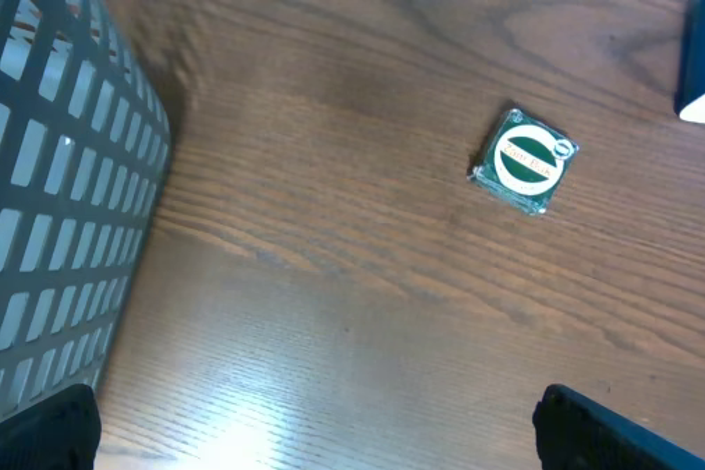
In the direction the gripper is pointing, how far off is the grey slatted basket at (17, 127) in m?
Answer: 0.101 m.
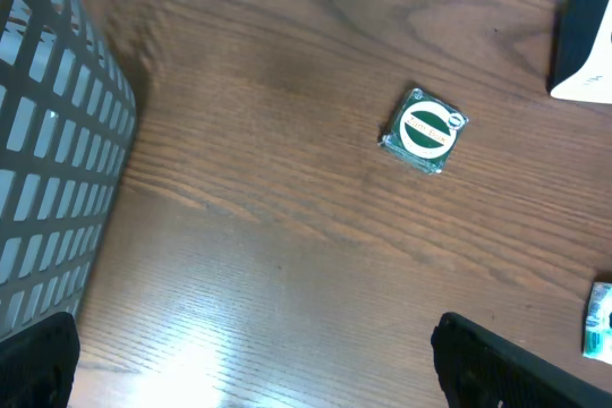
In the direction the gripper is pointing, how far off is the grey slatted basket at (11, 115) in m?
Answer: 0.101 m.
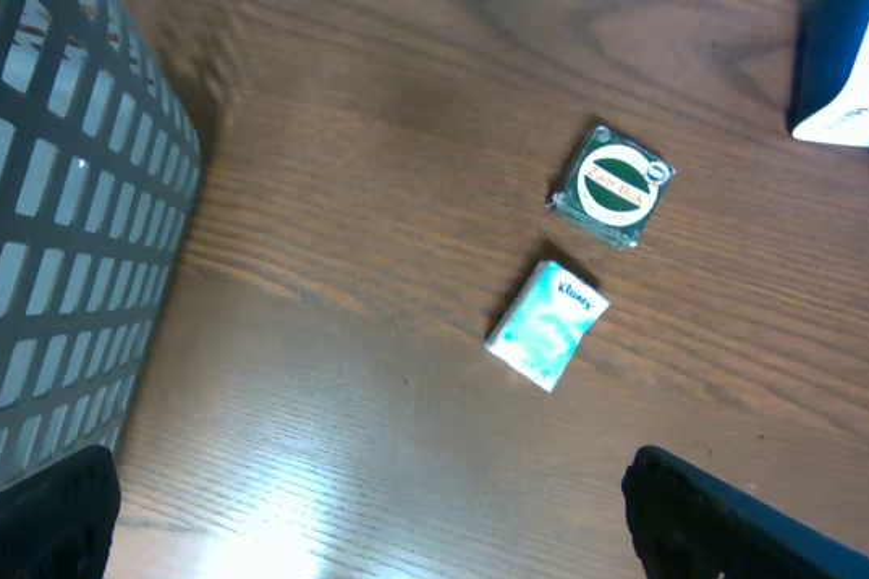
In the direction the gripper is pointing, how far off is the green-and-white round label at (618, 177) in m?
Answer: 0.287 m.
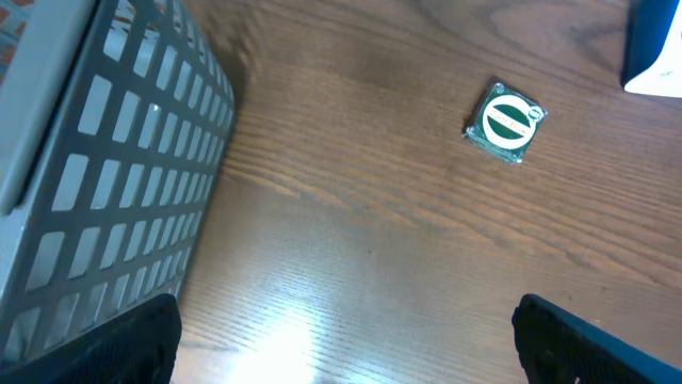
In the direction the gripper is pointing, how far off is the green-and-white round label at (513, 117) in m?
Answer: 0.285 m.
